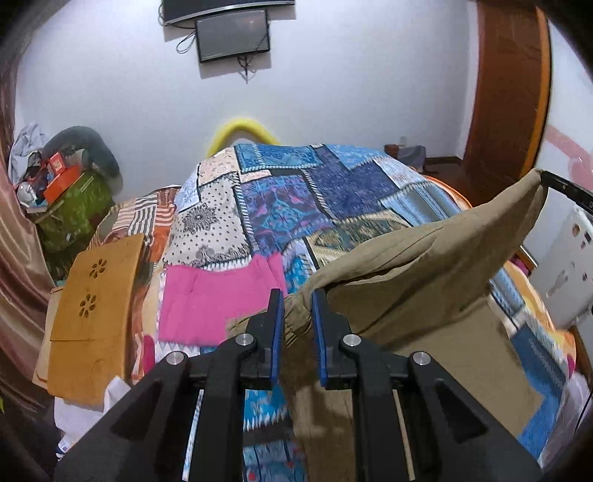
<question>How far is the spot at <328, 66> from me, looking through this camera? Roughly is fine.</question>
<answer>44 inches</answer>
<question>Find the distance between the spot at <255, 123> and the camera. Roughly is fine.</question>
<answer>50 inches</answer>
<question>Along the viewing direction, how far away is the spot at <197, 189>? Roughly is fine.</question>
<answer>24 inches</answer>
